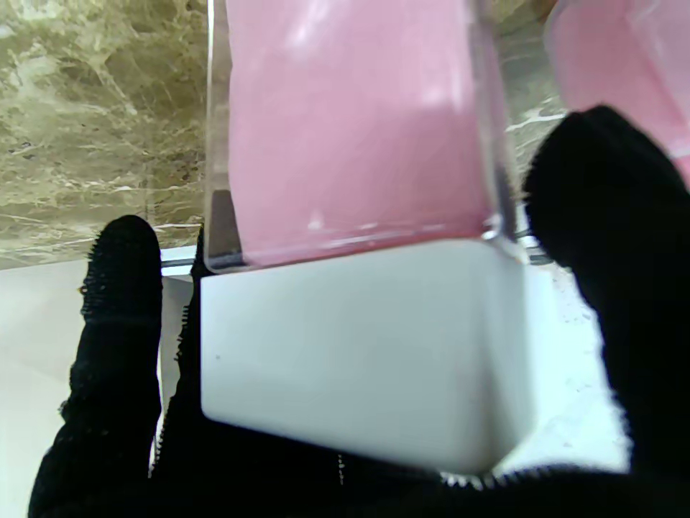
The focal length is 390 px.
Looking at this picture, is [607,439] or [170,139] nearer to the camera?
[170,139]

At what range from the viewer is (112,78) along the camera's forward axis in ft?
0.515

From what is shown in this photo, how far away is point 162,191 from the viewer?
27.5 centimetres

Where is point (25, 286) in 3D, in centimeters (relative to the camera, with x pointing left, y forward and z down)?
(45.4, 50.3, 4.0)

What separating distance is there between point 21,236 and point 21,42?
0.255m

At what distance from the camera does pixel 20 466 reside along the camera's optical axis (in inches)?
16.95

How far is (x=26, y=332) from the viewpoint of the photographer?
490 mm

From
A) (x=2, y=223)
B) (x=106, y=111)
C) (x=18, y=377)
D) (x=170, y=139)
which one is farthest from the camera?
(x=18, y=377)

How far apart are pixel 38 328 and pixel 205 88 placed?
1.679 ft

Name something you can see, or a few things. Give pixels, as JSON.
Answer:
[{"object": "white cap", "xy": [366, 346]}]

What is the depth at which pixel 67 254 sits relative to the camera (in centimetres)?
38.4

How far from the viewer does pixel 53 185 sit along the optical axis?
9.23 inches

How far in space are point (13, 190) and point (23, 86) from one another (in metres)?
0.117

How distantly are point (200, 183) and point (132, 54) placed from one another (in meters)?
0.131

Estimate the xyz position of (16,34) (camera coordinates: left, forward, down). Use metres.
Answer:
(0.119, 0.126, -0.081)

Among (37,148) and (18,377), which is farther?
(18,377)

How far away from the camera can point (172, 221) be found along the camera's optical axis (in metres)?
0.337

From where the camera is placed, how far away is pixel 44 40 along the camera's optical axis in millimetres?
131
